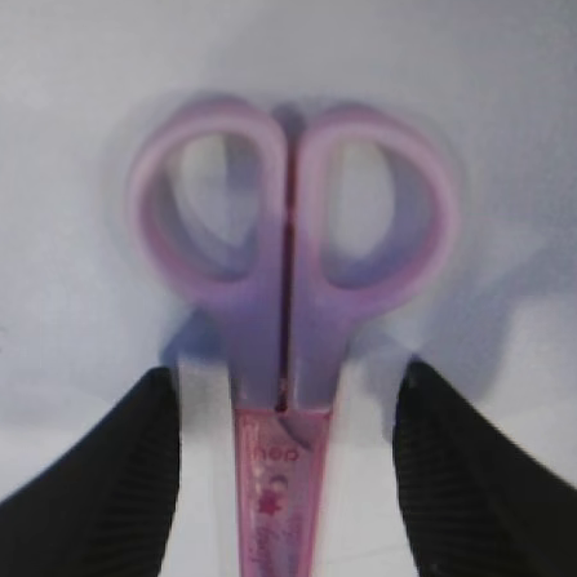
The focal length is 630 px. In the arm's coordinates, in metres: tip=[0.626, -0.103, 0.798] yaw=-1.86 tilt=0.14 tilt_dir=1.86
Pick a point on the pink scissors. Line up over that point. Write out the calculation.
Pink scissors: at (285, 323)
Going straight down, the gripper lands at: (284, 383)
Offset right in the image ≈ 0.001 m
Offset up in the image ≈ 0.017 m
Image right, in the arm's axes = (cos(yaw), sin(yaw)) = (cos(-1.86), sin(-1.86)) = (-0.285, -0.958)
Image up, in the arm's axes = (-sin(yaw), cos(yaw)) = (0.958, -0.285)
Move = offset right * image right + offset up * image up = 0.001 * (-0.285, -0.958) + 0.017 * (0.958, -0.285) = (0.016, -0.006) m
New position = tip + move = (0.626, -0.103) + (0.016, -0.006) = (0.642, -0.109) m
Distance to move = sqrt(0.016^2 + (-0.006)^2) = 0.017 m
Already lined up (within 0.02 m)? 0.017 < 0.02, so yes
